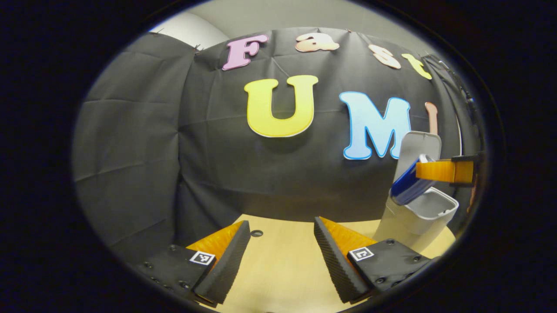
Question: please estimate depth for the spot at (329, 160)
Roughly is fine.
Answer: 22 inches

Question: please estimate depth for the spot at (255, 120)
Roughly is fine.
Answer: 24 inches

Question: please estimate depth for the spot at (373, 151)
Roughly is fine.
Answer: 20 inches

